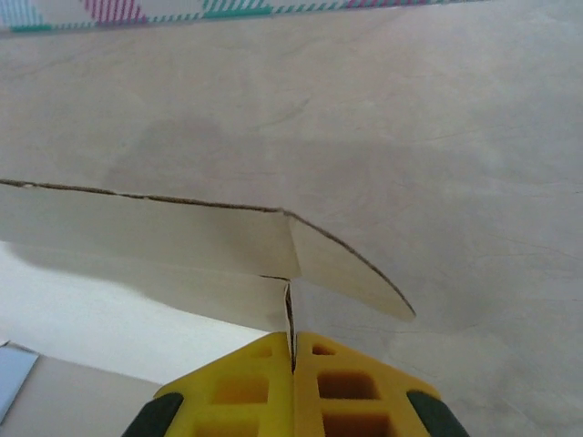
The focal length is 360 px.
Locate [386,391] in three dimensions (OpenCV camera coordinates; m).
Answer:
(0.017, 0.030, 0.062)

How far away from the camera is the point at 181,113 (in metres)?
0.356

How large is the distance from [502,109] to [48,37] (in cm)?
56.2

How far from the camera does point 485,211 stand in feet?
0.793

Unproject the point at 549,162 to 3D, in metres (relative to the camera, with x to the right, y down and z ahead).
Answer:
(0.182, -0.040, 0.246)

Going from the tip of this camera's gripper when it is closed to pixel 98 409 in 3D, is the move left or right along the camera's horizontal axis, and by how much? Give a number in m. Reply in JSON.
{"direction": "left", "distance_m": 0.132}

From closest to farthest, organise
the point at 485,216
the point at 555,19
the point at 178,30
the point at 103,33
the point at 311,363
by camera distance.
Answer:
1. the point at 311,363
2. the point at 485,216
3. the point at 555,19
4. the point at 178,30
5. the point at 103,33

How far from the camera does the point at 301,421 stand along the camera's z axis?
55 mm

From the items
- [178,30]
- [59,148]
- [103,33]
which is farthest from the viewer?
[103,33]

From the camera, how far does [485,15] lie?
31.8cm

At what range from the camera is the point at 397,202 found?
0.853ft

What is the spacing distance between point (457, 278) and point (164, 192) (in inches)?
9.58

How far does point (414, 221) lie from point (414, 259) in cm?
2.8

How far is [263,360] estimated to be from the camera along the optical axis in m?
0.075

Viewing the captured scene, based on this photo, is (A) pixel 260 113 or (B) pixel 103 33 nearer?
(A) pixel 260 113

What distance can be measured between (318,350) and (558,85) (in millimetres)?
305

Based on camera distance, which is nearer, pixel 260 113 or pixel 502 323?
pixel 502 323

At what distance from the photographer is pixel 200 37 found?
403 millimetres

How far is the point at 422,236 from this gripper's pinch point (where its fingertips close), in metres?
0.179

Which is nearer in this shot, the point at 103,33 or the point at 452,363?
the point at 452,363

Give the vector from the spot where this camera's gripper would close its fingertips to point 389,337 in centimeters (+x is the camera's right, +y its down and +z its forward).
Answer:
(6.2, 3.8, 13.0)

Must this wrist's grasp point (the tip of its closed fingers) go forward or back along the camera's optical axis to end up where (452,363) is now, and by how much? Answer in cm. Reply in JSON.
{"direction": "forward", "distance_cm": 11.5}

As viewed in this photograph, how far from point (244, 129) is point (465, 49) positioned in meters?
0.204

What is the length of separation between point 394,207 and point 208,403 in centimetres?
22.2

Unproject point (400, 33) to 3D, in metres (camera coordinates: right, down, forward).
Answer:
(0.106, -0.175, 0.333)

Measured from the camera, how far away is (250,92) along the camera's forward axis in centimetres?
34.5

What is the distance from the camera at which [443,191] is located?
255 mm
